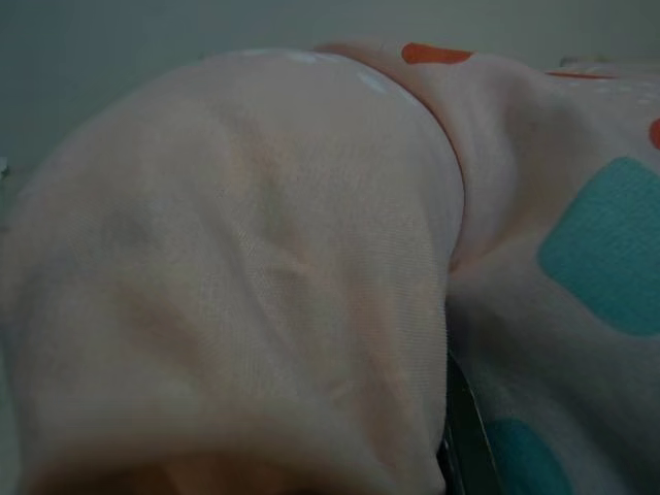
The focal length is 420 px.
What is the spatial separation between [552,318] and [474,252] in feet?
0.070

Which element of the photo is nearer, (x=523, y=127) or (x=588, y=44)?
(x=523, y=127)

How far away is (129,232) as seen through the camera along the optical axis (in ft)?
0.200

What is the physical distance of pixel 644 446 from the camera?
0.227 ft

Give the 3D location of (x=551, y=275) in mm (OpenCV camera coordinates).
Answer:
(39, 5, 76)

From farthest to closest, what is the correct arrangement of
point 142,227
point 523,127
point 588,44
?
point 588,44, point 523,127, point 142,227

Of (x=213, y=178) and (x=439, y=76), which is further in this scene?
(x=439, y=76)

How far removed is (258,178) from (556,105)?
0.069m

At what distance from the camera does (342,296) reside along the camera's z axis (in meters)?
0.063

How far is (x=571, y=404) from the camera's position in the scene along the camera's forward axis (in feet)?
0.239

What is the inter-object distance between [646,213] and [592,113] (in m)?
0.026

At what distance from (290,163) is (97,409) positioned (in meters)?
0.047

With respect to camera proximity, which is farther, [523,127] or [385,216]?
[523,127]

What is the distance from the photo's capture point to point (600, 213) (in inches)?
2.98

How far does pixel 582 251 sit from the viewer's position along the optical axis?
7.5 centimetres

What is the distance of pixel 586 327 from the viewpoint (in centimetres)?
7.0

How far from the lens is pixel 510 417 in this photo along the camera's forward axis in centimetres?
7.7

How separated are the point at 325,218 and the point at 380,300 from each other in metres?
0.015

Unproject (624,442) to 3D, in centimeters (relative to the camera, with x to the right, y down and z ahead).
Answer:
(4.8, 3.2, 6.9)

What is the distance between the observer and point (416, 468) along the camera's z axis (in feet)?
0.197

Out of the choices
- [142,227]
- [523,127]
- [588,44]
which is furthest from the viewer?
[588,44]

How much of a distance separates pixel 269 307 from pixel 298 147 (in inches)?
1.00

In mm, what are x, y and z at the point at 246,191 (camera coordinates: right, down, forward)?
(-13, -8, 64)
